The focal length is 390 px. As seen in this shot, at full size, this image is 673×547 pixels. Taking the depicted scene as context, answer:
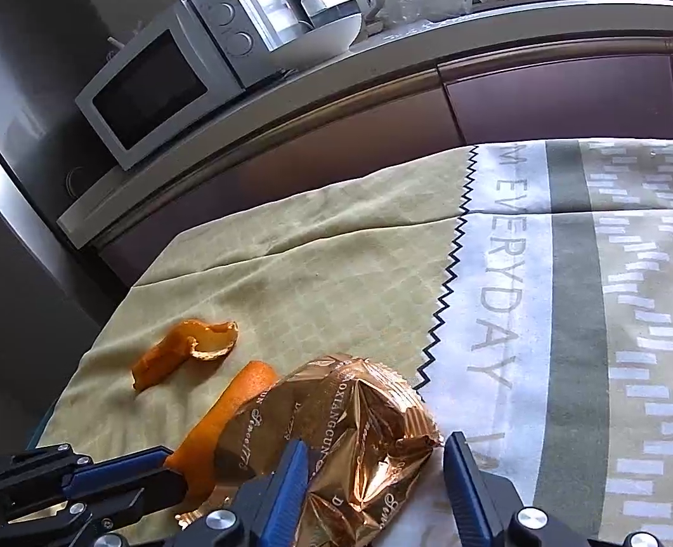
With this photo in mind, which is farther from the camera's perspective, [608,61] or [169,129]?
[169,129]

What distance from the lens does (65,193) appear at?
71.9 cm

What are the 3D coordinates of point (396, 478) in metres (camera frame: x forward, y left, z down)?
(0.106, -0.018, 0.062)

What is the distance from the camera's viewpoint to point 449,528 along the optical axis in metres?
0.097

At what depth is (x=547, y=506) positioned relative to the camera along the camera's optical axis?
0.288ft

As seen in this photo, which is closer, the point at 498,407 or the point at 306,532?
the point at 306,532

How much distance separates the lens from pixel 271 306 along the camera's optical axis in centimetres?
23.6

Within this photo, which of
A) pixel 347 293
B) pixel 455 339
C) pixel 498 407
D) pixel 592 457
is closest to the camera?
pixel 592 457

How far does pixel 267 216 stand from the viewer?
351 millimetres

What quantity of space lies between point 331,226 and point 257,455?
0.564 ft

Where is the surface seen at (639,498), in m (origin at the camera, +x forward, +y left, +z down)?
(0.074, -0.089, 0.061)

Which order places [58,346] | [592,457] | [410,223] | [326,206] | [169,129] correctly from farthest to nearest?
[58,346]
[169,129]
[326,206]
[410,223]
[592,457]

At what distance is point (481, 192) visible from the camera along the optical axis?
21.8 cm

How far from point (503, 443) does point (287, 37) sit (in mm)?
861

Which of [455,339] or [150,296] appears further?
[150,296]

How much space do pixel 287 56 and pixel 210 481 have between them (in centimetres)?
65.3

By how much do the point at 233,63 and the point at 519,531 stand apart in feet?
2.608

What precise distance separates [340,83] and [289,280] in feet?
1.132

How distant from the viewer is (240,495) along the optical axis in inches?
3.27

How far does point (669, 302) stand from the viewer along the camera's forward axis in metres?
0.115

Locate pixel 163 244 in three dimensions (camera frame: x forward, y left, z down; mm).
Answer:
(692, 327, -66)

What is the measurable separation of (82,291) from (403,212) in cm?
76.5

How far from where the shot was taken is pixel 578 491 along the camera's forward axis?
3.40 inches
